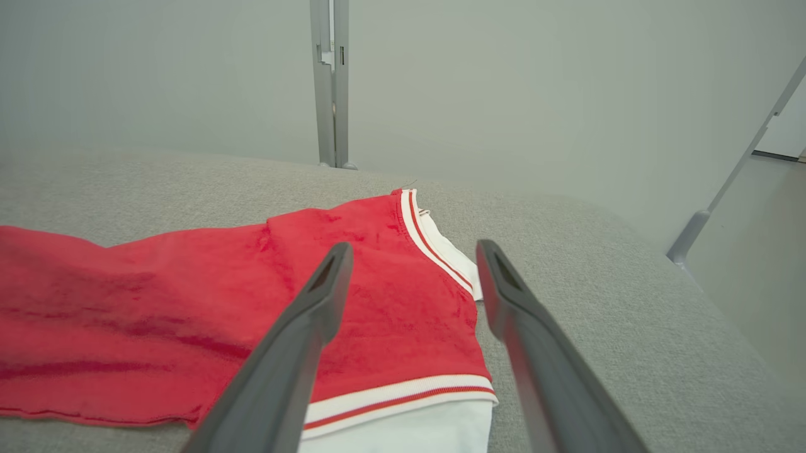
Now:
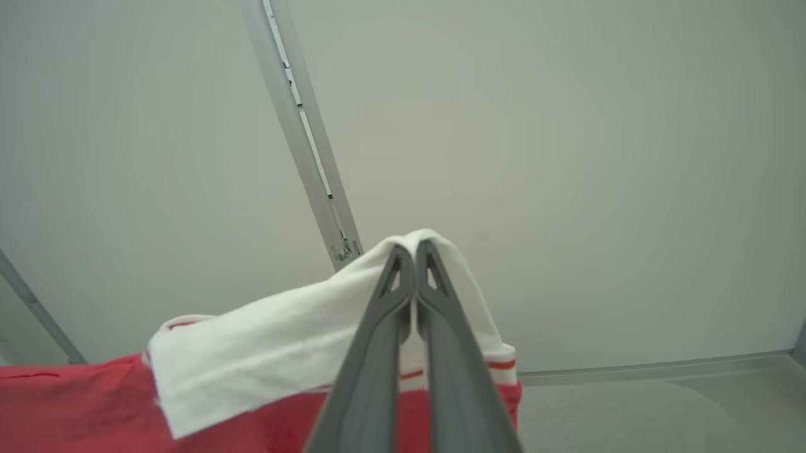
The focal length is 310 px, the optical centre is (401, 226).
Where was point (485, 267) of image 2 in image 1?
[464, 116]
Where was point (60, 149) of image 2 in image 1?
out of view
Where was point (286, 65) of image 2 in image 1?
out of view
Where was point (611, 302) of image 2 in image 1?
[557, 175]
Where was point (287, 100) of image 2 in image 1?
out of view
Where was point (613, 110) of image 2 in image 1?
out of view
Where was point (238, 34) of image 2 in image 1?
out of view
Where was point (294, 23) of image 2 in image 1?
out of view
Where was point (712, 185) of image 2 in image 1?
[667, 81]
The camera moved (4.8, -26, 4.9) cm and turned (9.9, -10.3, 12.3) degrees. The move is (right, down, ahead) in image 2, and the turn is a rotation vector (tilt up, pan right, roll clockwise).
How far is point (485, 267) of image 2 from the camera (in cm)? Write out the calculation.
In image 1: (464, 116)
Lens distortion: small
Corrected for the turn = (464, 116) rotated by (-9.9, 10.3, -12.3) degrees = (500, 153)
Shift in y = 153 - 267 = -114 px
Pixels from centre = 153 - 226 = -73 px
Depth = (focal length * move down - pixels from centre * move ahead) / shift = (310 * (-26) - (-73) * 4.9) / (-114) = (-8060 - (-357.7)) / (-114) = -7702.3 / (-114) = 67.6 cm
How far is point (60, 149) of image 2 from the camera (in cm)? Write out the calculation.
In image 1: out of view, so can't triangulate
Depth ~ 67.4 cm
